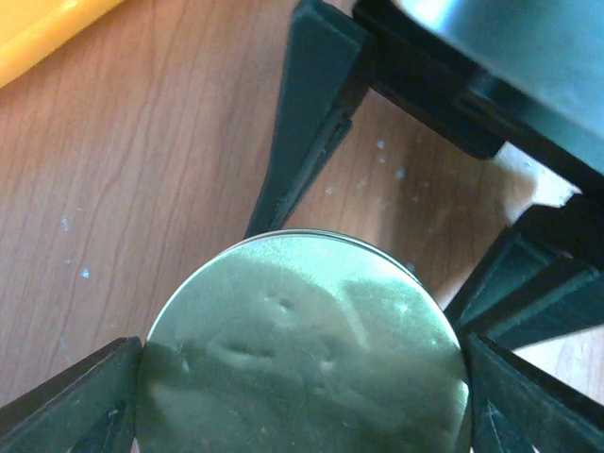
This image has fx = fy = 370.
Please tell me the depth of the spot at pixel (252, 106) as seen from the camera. The spot at pixel (252, 106) lies at roughly 16.6 cm from the camera.
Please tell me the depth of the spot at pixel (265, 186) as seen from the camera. The spot at pixel (265, 186) lies at roughly 11.4 cm from the camera.
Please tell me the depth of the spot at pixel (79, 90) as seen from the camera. The spot at pixel (79, 90) lies at roughly 17.0 cm from the camera.
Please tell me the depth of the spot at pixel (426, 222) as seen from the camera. The spot at pixel (426, 222) lies at roughly 15.8 cm from the camera.
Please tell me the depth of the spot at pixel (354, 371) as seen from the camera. The spot at pixel (354, 371) lies at roughly 8.8 cm from the camera.
